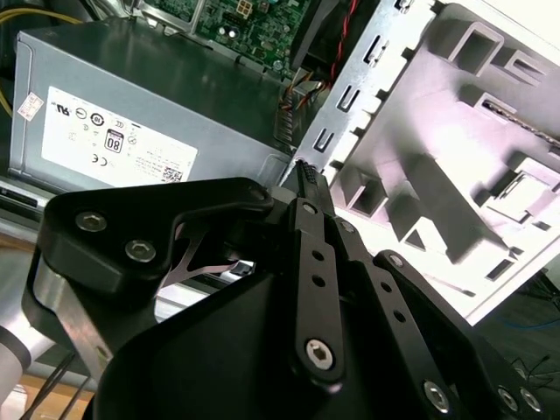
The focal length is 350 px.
> If you stretched a string from point 391,260 straight to point 149,335, how long would it be? Measure in centimetres.
approx. 8.5 centimeters
> Guess how far point 329,197 is from the lens. Measure in centimetres.
approx. 14.7 centimeters
> I want to know how far point 391,260 is from the camera. Measure in centimetres.
approx. 12.0 centimeters
> how far away is point 377,109 from the camera in this shot
Measure in centimetres.
approx. 32.5 centimeters
